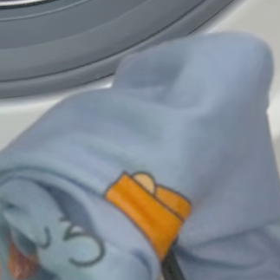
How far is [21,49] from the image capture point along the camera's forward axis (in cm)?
20.0

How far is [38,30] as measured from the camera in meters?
0.20

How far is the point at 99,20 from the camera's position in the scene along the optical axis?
0.20 meters

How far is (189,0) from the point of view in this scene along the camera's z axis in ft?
0.62
